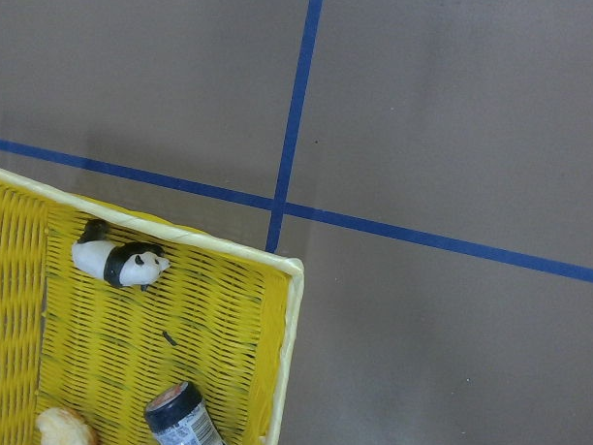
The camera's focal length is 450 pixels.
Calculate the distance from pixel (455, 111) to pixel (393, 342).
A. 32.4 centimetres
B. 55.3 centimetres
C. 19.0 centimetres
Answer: C
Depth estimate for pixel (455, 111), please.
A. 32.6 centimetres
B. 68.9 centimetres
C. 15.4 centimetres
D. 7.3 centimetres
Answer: A
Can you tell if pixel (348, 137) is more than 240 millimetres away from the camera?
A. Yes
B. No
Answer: A
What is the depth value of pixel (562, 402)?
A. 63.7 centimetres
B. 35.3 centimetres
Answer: B
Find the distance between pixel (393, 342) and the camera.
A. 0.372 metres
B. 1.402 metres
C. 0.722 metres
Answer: A
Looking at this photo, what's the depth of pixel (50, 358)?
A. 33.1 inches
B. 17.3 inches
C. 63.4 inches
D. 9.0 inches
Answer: B
